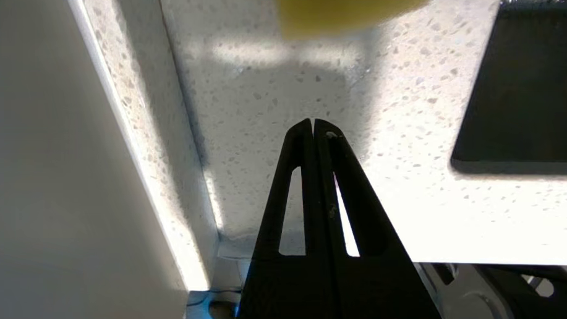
> Could you estimate how far pixel 300,85 is from the camera? Roughly is fine.
202 mm
> Could you estimate how far pixel 125,20 is from the camera? Roughly is fine.
144 mm
> Could you estimate how far pixel 325,31 is from the camera? Roughly is fine.
156 mm
> Could you estimate how far pixel 102,111 is from the camera? Roughly is fine.
156 mm
